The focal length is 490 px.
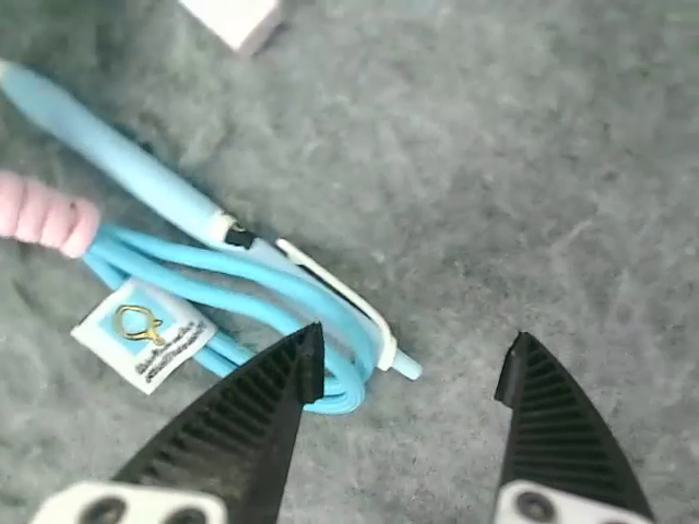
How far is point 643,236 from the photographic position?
0.15 metres

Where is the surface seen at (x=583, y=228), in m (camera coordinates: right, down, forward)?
(0.069, -0.010, 0.152)

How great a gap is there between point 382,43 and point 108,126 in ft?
0.26

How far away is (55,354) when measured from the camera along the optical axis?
0.16m

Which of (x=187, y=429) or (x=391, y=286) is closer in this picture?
(x=187, y=429)

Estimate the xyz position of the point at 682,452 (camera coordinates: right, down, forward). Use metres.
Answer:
(0.110, 0.065, 0.167)

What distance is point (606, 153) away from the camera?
147 mm

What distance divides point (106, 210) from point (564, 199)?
137 mm

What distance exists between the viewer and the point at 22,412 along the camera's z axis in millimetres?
160

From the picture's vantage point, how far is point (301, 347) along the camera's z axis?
0.12m

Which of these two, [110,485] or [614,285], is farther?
[614,285]

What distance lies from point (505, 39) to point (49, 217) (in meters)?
0.13

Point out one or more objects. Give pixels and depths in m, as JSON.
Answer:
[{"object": "pink bead", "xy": [39, 214], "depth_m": 0.122}, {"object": "white tag", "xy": [141, 334], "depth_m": 0.149}, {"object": "light blue pen", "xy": [187, 202], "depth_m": 0.140}]

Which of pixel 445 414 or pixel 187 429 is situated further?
pixel 445 414

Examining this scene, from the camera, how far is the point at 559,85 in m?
0.14

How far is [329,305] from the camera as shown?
14.5cm

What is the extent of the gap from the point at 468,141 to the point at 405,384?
79 mm

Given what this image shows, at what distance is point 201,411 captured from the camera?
0.10 meters
